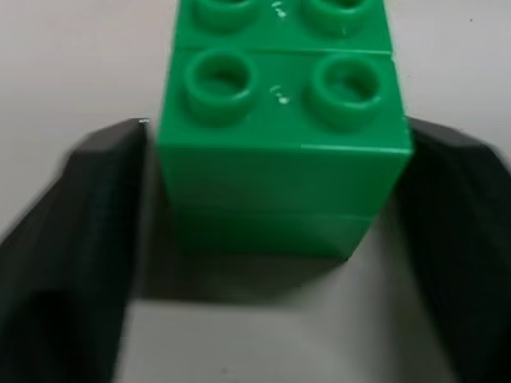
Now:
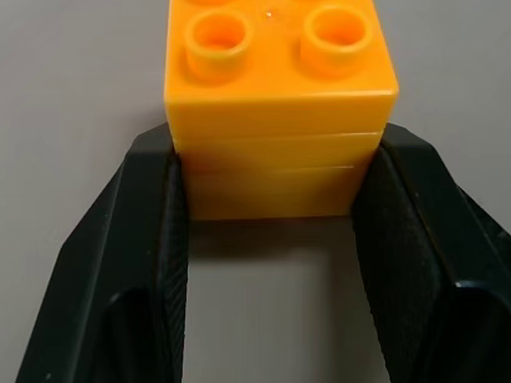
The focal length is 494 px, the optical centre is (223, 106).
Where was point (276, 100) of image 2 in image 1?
moved
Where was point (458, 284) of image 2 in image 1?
on the gripper
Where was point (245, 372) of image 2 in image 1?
out of view
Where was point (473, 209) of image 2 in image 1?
on the gripper
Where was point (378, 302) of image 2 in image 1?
on the gripper
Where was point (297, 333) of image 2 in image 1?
out of view
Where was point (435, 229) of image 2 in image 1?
on the gripper
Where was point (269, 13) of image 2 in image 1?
moved
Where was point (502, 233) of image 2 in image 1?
on the gripper
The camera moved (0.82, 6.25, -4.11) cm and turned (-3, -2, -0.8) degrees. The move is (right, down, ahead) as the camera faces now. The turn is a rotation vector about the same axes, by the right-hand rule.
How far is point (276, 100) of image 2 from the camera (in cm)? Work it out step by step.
In image 1: it moved, so can't triangulate
Depth by eye: about 6.9 cm
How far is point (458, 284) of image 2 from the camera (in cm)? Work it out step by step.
In image 1: it moves with the camera, so can't triangulate
Depth by eye: about 5.8 cm
